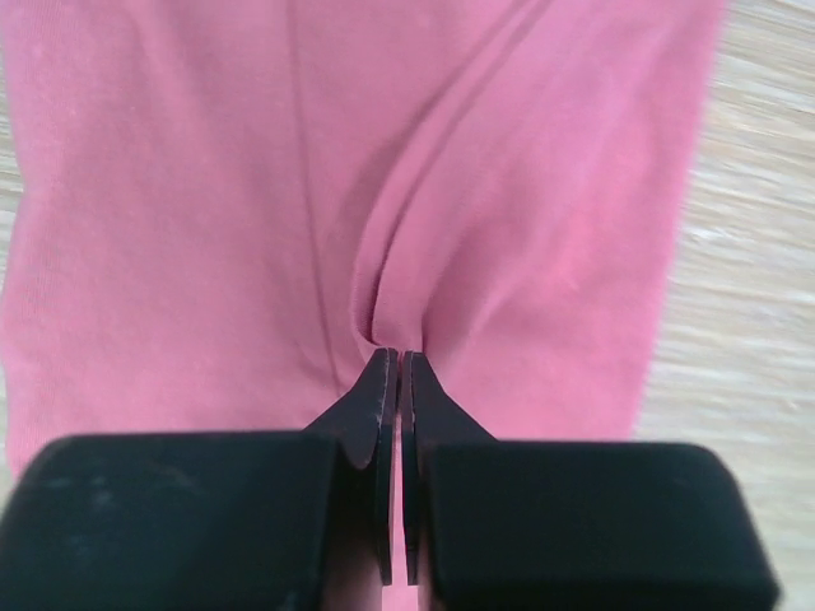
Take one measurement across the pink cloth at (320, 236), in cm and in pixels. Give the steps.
Actual span ~ 22.0 cm
Edges: (14, 236), (673, 236)
Apparent span = 673 - 14 = 659 px
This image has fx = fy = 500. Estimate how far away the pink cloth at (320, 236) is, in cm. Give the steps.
Depth = focal length * actual span / apparent span = 500 * 22.0 / 659 = 16.7 cm
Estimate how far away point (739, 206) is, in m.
0.199
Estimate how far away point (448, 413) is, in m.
0.095
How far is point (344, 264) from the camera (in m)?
0.165
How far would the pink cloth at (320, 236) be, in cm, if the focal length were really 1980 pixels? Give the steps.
Depth = focal length * actual span / apparent span = 1980 * 22.0 / 659 = 66.1 cm
